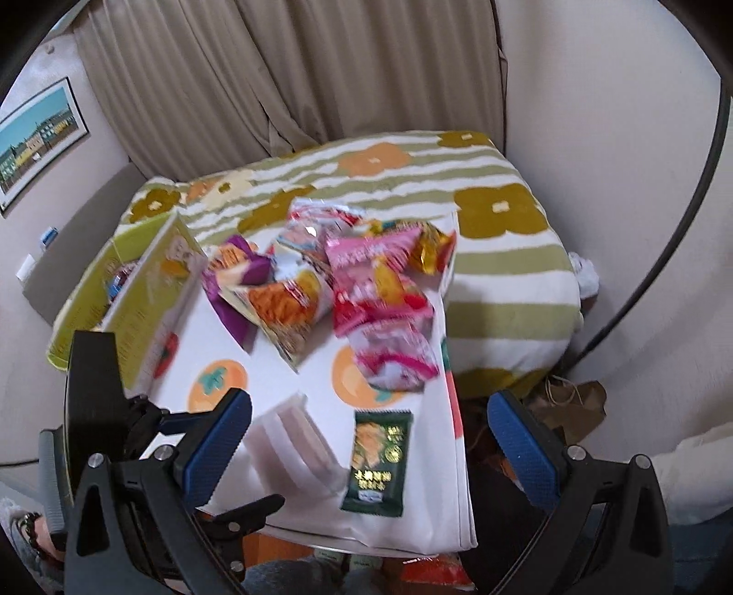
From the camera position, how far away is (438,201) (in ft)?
2.376

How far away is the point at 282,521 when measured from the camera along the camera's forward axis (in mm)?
190

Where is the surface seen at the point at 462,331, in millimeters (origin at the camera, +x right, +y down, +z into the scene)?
(179, 35, 510)

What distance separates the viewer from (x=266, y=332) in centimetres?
28.7

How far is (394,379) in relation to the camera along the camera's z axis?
0.825 ft

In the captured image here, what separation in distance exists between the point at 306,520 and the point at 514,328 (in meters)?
0.472

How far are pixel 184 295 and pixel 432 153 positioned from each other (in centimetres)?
95.1

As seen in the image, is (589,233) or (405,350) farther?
(589,233)

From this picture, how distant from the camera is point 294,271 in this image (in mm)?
292

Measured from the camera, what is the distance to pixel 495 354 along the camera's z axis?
0.499 meters

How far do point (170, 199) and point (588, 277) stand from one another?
175.9 centimetres

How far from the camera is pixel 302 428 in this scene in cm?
23.1

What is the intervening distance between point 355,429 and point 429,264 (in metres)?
0.190

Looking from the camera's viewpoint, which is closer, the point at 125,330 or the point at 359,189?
the point at 125,330

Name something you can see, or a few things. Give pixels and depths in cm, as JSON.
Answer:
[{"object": "white packet", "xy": [293, 449], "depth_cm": 20.9}, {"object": "striped flowered cover", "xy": [495, 256], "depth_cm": 56.3}, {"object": "green box", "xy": [138, 284], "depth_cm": 29.6}, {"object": "brown paper bag", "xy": [573, 403], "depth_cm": 55.8}]

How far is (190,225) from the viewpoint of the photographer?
100.2cm

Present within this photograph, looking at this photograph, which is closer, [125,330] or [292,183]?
[125,330]

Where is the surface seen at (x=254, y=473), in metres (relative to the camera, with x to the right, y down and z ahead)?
(-0.110, 0.156, 0.227)
